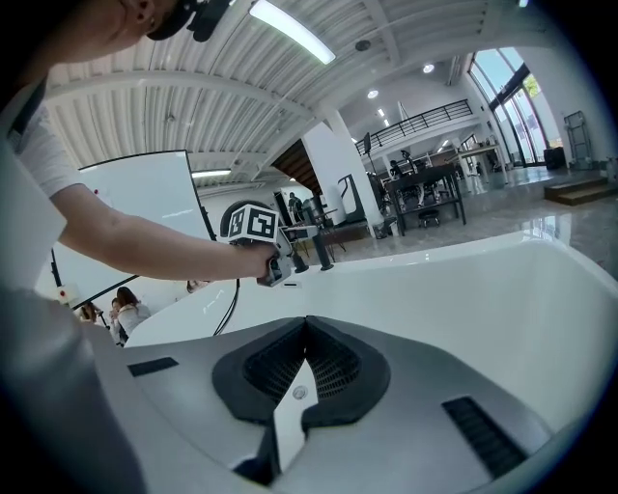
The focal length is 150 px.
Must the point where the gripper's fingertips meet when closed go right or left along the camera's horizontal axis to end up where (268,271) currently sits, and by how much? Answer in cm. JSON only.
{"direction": "left", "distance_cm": 7.0}

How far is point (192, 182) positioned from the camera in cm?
98.7

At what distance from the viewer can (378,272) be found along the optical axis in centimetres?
33.3

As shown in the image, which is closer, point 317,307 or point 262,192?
point 317,307

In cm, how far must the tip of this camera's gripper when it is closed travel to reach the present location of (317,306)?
38.4

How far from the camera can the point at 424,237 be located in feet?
5.522

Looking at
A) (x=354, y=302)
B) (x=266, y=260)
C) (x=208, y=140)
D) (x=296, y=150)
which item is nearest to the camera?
(x=266, y=260)

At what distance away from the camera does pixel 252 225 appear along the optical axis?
0.251 meters

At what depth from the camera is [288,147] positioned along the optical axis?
3.286 meters

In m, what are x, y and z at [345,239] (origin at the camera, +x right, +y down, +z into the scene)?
(0.854, -0.104, 3.130)

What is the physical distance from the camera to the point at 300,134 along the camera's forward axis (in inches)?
114.12

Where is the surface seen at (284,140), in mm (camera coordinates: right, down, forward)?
(-522, -2496, 3040)

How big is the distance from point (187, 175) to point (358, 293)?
1.469 metres

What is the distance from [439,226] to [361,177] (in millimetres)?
1572

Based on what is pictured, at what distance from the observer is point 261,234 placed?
0.258m

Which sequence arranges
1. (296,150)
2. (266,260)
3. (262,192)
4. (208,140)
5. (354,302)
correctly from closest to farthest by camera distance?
(266,260), (354,302), (208,140), (296,150), (262,192)

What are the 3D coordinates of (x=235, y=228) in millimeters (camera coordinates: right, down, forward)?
(-137, -31, 264)

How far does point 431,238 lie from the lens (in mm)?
1572

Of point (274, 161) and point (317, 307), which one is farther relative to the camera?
point (274, 161)

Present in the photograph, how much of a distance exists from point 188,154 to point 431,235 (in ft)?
14.540

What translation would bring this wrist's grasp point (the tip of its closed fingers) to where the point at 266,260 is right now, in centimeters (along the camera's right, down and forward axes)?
(-7.3, -2.1, 18.6)

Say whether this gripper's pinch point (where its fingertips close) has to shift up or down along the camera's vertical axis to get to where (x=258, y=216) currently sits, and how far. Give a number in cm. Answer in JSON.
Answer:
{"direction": "up", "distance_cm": 10.4}

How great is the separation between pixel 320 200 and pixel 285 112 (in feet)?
8.303

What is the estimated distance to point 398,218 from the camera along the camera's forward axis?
6.761ft

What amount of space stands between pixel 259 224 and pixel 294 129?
141.23 inches

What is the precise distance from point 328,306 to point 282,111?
335.4cm

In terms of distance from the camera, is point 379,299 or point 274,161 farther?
point 274,161
